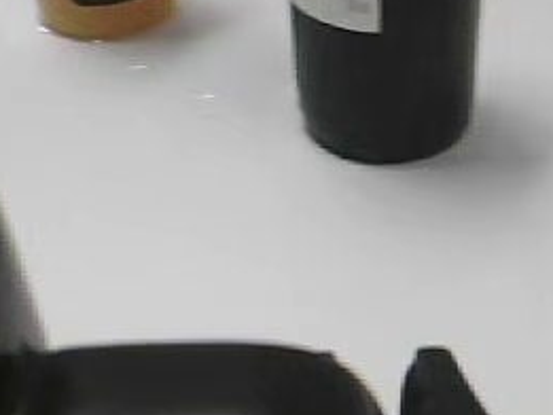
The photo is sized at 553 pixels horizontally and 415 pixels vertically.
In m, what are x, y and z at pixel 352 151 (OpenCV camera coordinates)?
(0.024, -0.018, 0.326)

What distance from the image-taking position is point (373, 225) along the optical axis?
303mm

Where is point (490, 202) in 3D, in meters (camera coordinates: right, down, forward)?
(0.064, -0.002, 0.309)

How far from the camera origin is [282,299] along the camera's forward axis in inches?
11.08

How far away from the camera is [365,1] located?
0.293 meters

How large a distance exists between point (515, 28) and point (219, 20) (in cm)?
11.3

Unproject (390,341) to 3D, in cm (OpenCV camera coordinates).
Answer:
(3.0, 3.5, 26.7)

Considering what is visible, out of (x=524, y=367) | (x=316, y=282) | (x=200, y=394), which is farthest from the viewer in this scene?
(x=316, y=282)

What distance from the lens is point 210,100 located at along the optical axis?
36.0 cm

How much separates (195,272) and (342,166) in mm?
63

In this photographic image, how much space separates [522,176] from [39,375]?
9.75 inches

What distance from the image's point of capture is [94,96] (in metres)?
0.366

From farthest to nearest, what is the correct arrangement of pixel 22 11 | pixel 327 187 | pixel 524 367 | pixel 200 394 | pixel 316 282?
pixel 22 11 > pixel 327 187 > pixel 316 282 > pixel 524 367 > pixel 200 394

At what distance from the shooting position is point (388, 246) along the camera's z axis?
29.5cm

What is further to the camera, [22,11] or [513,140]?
[22,11]

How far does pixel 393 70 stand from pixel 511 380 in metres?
0.102

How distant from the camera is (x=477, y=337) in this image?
266mm

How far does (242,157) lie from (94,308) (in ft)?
0.245

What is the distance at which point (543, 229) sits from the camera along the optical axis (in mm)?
297

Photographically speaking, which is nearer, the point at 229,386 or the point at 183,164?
the point at 229,386

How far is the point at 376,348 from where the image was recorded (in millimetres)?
265

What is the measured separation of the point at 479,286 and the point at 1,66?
198 millimetres

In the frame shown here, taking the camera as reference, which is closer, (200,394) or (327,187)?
(200,394)
